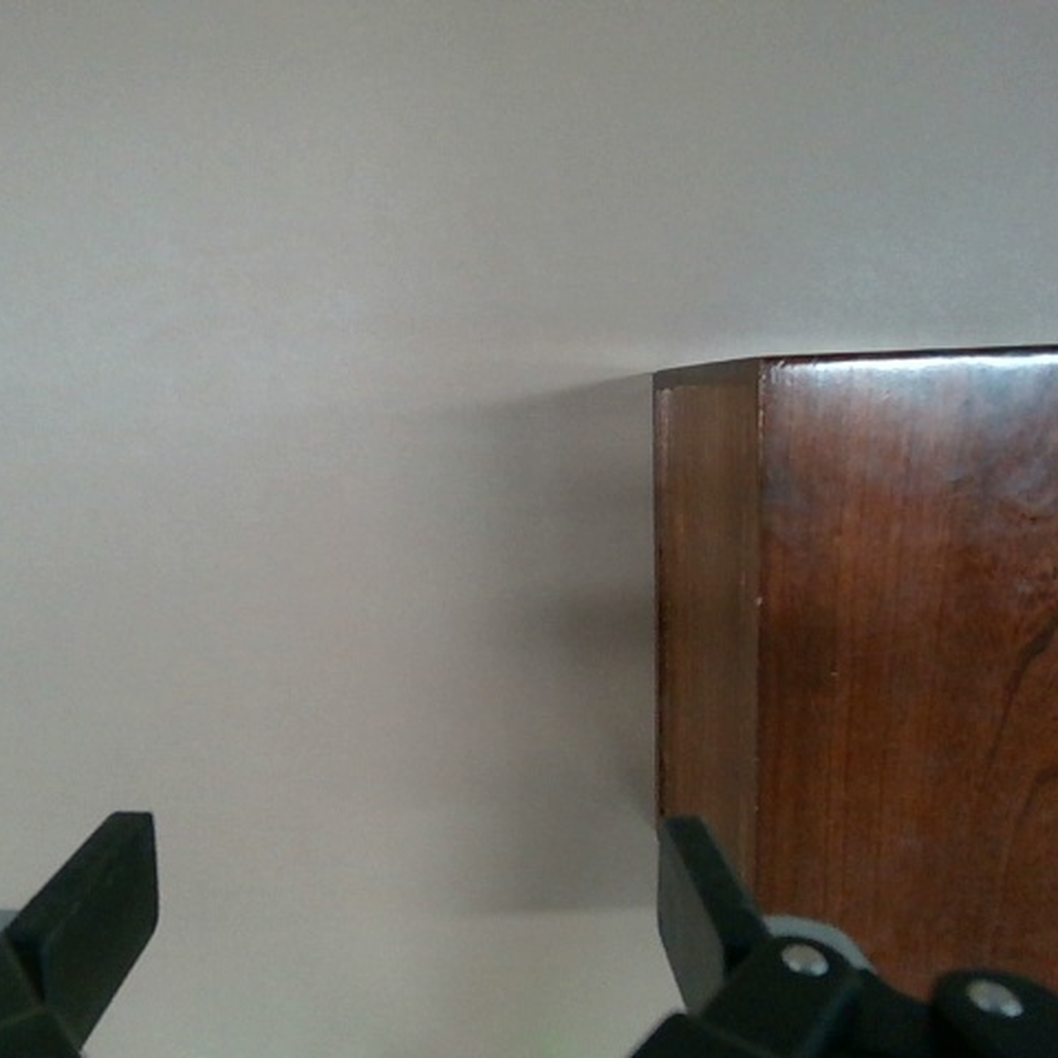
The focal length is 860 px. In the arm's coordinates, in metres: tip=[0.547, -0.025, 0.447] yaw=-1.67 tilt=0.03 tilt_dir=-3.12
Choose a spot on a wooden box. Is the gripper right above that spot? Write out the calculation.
Wooden box: pixel (940, 662)
Going straight down, the gripper lands at: (445, 551)
Offset right in the picture ≈ 0.240 m
Offset up in the picture ≈ -0.030 m
Picture right, in the arm's axes = (cos(yaw), sin(yaw)) = (cos(-1.67), sin(-1.67)) = (-0.099, -0.995)
Picture up, in the arm's axes = (-sin(yaw), cos(yaw)) = (0.995, -0.099)
Move = offset right × picture right + offset up × picture up = 0.240 × (-0.099, -0.995) + (-0.030) × (0.995, -0.099) = (-0.054, -0.236) m
Target = tip + move = (0.547, -0.025) + (-0.054, -0.236) = (0.493, -0.261) m
Distance to move = √((-0.054)² + (-0.236)²) = 0.242 m
Lined up (within 0.02 m)? 0.242 ≥ 0.02, so no
